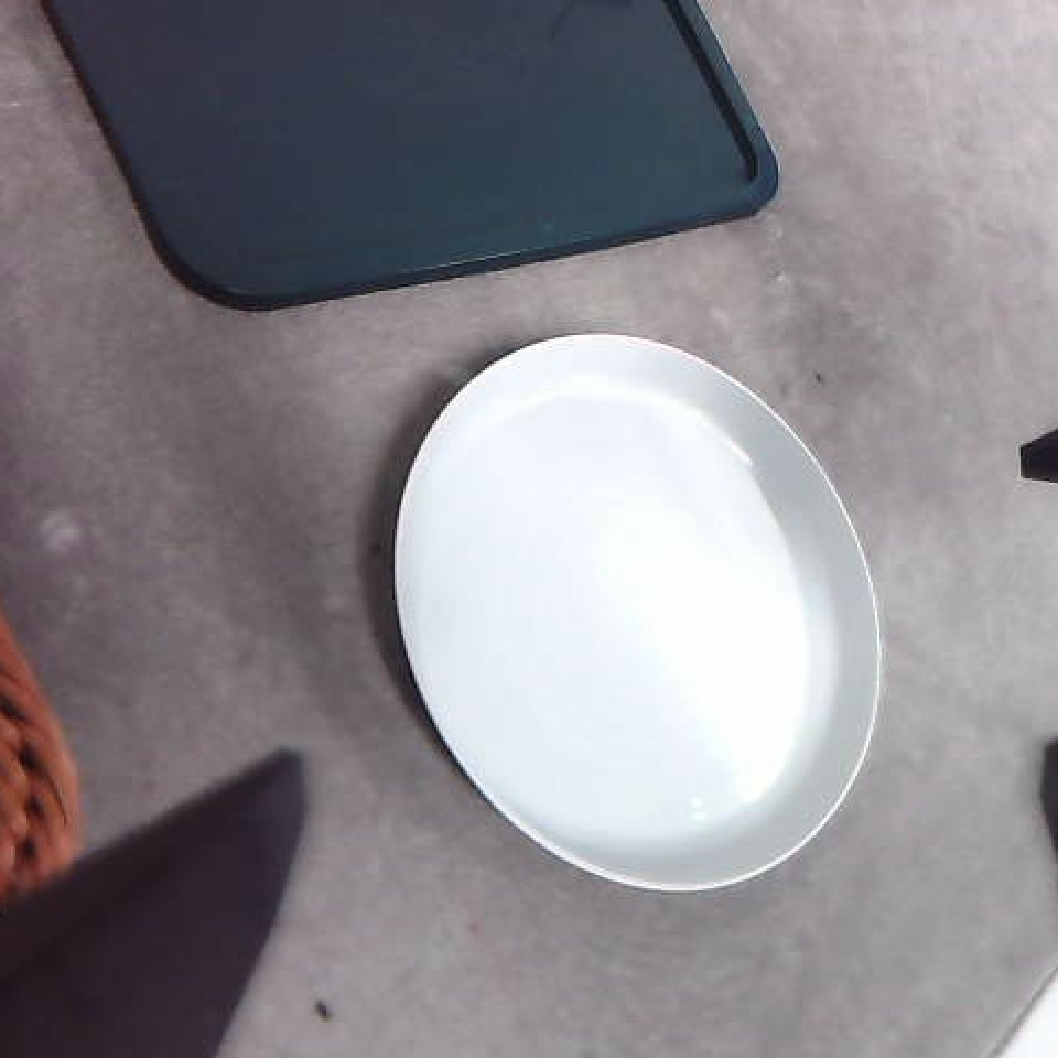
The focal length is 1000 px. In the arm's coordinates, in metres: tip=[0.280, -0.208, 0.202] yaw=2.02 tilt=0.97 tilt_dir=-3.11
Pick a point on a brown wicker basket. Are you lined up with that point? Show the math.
Brown wicker basket: pixel (16, 783)
Spot straight below the gripper: (328, 932)
Offset right in the image ~ -0.073 m
Offset up in the image ~ 0.013 m
Image right, in the arm's axes = (cos(yaw), sin(yaw)) = (cos(2.02), sin(2.02)) = (-0.434, 0.901)
Image up, in the arm's axes = (-sin(yaw), cos(yaw)) = (-0.901, -0.434)
Move = offset right * image right + offset up * image up = -0.073 * (-0.434, 0.901) + 0.013 * (-0.901, -0.434) = (0.020, -0.071) m
Goal = tip + move = (0.280, -0.208) + (0.020, -0.071) = (0.300, -0.279) m
Length of the move = sqrt(0.020**2 + (-0.071)**2) = 0.074 m
Lined up (within 0.02 m)? 0.074 >= 0.02, so no
